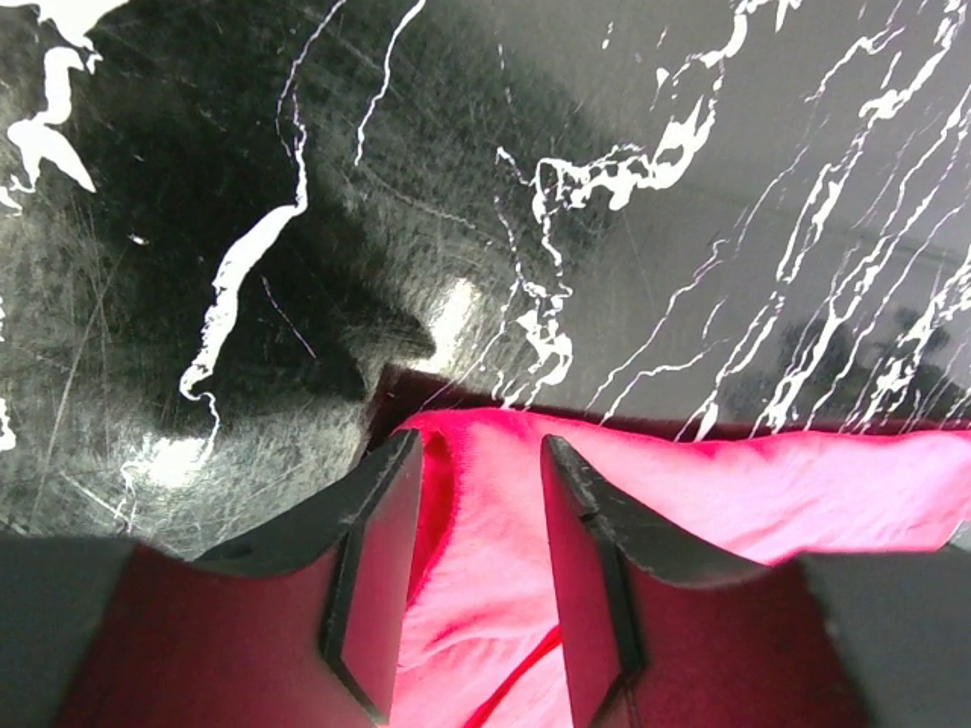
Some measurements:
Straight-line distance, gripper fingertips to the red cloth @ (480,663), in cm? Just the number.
11.8
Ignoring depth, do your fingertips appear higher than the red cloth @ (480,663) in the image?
yes
